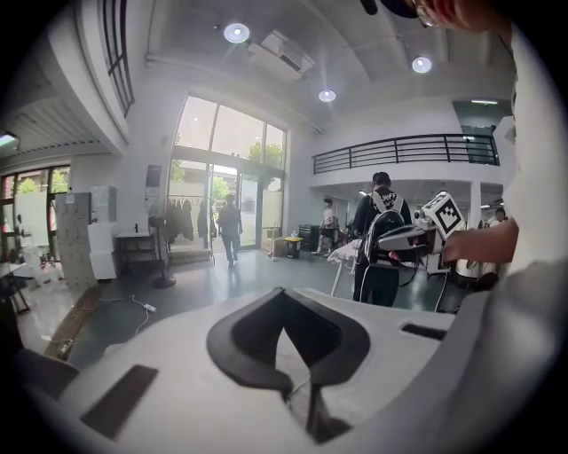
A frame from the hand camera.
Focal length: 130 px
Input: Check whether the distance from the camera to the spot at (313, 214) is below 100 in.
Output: no
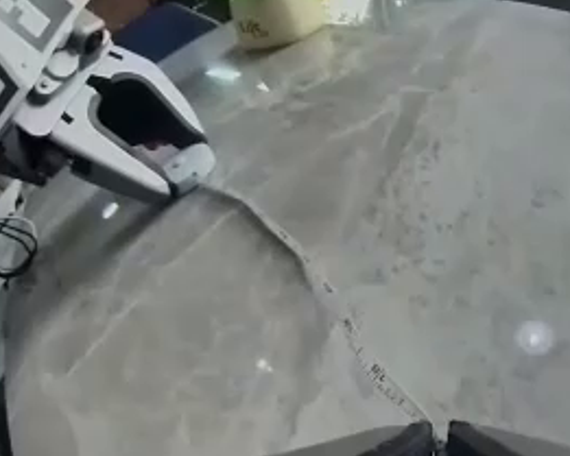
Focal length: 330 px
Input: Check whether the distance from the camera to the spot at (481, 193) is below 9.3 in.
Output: yes
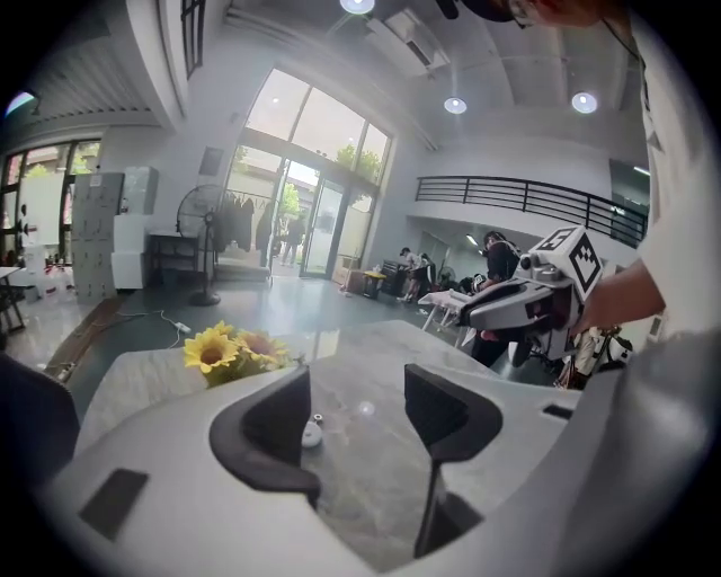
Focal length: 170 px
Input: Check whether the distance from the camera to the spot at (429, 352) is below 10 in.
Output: no
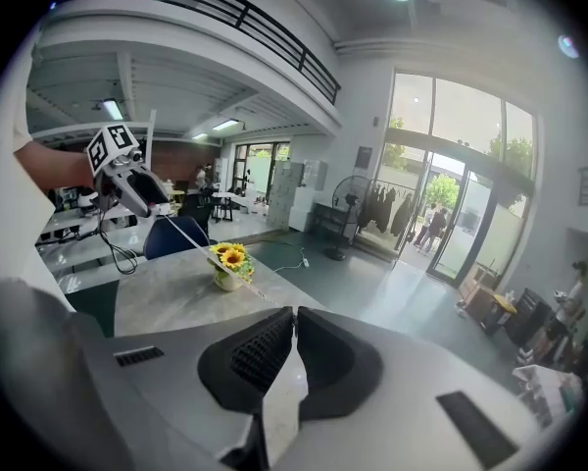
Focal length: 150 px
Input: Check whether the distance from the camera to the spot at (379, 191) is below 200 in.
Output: yes
